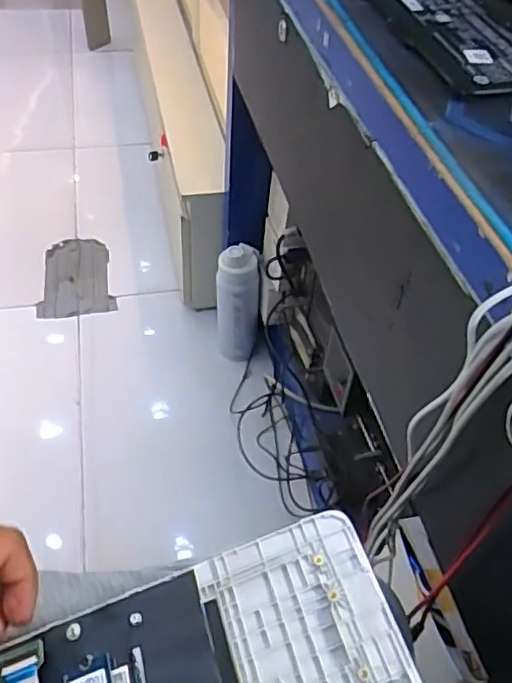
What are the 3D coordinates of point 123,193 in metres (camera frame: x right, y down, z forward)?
(-0.443, -0.496, 2.018)

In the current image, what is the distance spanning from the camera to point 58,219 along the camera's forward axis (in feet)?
6.684

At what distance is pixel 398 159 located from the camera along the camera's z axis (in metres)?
0.405

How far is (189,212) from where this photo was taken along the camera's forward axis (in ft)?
3.814

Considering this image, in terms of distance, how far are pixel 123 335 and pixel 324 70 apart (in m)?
0.955

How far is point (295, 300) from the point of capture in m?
1.045

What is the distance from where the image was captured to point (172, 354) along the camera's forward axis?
1407 millimetres

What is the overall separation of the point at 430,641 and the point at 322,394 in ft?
1.503

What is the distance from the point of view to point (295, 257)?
996mm

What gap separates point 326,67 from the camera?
51.1 cm

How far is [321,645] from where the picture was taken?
0.268m

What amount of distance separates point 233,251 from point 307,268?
15.4 centimetres

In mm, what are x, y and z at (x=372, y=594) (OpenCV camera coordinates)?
(51, 112, 276)

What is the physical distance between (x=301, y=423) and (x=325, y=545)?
2.625ft

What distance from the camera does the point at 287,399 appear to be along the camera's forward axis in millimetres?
1086

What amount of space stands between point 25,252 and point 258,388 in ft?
3.991

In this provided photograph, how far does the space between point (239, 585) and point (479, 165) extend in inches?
10.29

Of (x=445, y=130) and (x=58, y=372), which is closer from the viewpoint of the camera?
(x=445, y=130)

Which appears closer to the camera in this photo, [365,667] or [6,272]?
[365,667]

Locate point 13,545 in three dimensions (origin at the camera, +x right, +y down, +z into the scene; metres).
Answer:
(-0.121, 0.101, 0.306)

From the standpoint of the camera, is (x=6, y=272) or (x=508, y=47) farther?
(x=6, y=272)

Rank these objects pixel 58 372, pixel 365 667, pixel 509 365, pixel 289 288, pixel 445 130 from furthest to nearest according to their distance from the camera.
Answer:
pixel 58 372, pixel 289 288, pixel 445 130, pixel 509 365, pixel 365 667

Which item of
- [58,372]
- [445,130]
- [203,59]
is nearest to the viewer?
[445,130]
